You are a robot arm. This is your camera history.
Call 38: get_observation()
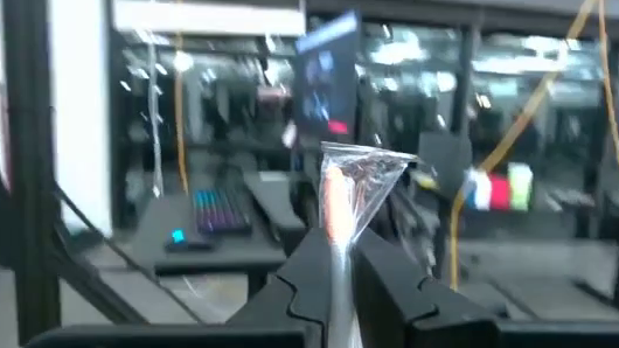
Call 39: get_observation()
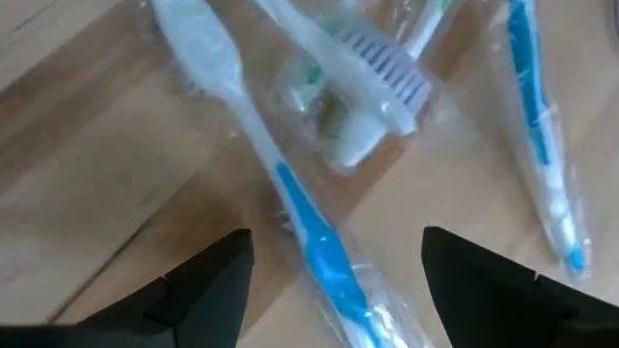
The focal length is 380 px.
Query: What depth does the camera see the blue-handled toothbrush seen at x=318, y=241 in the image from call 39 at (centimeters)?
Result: 10
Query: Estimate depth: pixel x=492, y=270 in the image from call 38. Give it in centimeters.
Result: 316
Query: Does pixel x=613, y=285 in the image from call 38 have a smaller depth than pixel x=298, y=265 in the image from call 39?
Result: no
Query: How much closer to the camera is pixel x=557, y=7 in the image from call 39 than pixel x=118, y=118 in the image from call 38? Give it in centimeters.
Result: 319
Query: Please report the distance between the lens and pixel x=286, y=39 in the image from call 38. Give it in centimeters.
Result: 338
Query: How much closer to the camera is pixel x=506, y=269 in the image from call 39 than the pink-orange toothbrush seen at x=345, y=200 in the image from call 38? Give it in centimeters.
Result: 4
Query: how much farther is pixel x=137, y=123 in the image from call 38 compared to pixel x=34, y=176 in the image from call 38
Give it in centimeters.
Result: 300
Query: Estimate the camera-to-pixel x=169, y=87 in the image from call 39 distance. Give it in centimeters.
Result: 10
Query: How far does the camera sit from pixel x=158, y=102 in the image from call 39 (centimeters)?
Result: 10
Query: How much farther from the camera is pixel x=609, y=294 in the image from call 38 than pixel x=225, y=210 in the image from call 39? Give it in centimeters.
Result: 267
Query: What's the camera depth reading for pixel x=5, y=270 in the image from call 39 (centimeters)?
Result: 9
